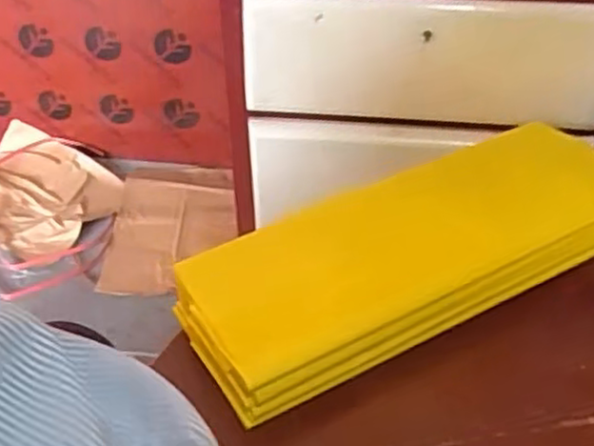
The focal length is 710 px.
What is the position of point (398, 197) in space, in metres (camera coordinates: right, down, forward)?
(0.077, -0.019, 0.557)

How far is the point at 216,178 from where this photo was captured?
1422 millimetres

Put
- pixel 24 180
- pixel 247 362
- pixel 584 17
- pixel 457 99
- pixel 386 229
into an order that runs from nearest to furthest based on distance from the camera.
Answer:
pixel 247 362
pixel 386 229
pixel 584 17
pixel 457 99
pixel 24 180

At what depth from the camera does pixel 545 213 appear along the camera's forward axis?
1.820ft

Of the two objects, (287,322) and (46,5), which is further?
(46,5)

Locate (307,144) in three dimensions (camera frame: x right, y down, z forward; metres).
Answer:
(0.011, -0.082, 0.753)

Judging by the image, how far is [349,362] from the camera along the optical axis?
0.489 m

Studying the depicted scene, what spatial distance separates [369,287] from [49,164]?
3.765 ft

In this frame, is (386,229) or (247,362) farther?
(386,229)

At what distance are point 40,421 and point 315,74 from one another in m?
0.473

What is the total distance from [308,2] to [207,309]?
320 millimetres

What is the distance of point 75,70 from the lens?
1.380 meters

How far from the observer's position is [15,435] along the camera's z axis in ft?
1.021

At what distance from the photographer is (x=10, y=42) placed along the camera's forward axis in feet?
4.417

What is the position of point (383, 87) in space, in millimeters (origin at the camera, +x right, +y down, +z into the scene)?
(82, -131, 703)

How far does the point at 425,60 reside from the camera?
2.214 feet

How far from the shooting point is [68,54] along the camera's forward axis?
4.417 feet

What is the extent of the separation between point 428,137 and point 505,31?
0.126 m

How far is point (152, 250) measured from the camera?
1.295 m

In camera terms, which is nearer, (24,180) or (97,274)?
(97,274)

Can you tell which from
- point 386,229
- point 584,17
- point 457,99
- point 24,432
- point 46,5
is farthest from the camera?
point 46,5

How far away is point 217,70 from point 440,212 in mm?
874

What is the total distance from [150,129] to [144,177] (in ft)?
0.359
